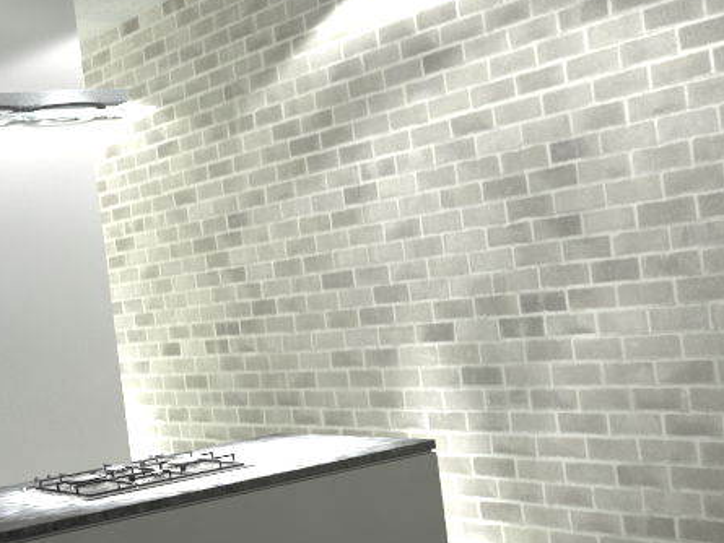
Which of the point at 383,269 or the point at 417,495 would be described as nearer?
the point at 417,495

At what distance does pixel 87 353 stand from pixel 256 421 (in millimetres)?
1652

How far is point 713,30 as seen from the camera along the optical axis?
4388 millimetres

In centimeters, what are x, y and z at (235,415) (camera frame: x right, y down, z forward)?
(-63, 72, 725)

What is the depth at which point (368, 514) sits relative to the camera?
397cm

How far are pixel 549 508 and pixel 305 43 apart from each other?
7.70 ft

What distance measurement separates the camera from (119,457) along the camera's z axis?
5.61 m

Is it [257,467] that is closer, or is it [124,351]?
[257,467]

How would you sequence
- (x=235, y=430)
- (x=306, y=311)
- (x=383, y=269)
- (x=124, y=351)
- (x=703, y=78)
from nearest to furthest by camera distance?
(x=703, y=78) → (x=383, y=269) → (x=306, y=311) → (x=235, y=430) → (x=124, y=351)

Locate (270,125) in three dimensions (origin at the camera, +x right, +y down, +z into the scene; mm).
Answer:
(-419, -671, 6660)

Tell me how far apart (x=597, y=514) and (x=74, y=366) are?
6.72 ft

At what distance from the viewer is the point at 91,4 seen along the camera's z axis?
7300mm

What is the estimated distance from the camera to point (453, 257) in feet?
18.4

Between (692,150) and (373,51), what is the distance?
1792 mm

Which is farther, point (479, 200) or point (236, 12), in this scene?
point (236, 12)

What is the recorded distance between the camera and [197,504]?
12.1ft

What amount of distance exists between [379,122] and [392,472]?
2240 mm

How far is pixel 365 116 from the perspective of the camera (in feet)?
19.7

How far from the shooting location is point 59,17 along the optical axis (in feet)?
18.4

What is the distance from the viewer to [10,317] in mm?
5419

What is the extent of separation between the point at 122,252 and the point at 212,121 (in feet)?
4.48

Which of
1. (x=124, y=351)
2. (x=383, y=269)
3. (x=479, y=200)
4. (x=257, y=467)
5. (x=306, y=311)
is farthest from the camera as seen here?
(x=124, y=351)

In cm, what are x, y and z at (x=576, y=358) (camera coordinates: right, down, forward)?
(76, 31, 507)
